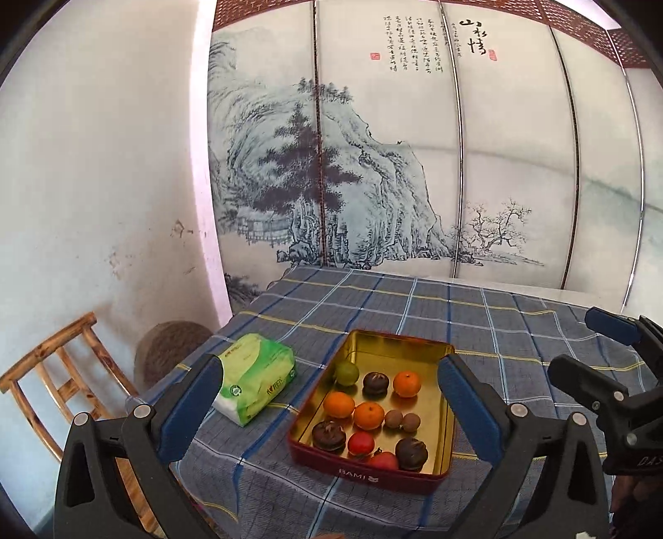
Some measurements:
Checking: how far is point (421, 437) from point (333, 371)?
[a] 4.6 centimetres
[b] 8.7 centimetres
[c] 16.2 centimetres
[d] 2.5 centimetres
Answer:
c
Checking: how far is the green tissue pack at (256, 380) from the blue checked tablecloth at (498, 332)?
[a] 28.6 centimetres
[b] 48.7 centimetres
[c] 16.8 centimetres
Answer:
b
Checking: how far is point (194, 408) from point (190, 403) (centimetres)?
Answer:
0.4 centimetres
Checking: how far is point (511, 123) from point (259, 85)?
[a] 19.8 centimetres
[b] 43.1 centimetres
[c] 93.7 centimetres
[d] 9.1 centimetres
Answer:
c
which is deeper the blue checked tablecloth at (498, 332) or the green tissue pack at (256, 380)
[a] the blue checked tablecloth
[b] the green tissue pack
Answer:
a
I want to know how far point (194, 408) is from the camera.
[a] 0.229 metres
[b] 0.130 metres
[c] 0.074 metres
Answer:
c
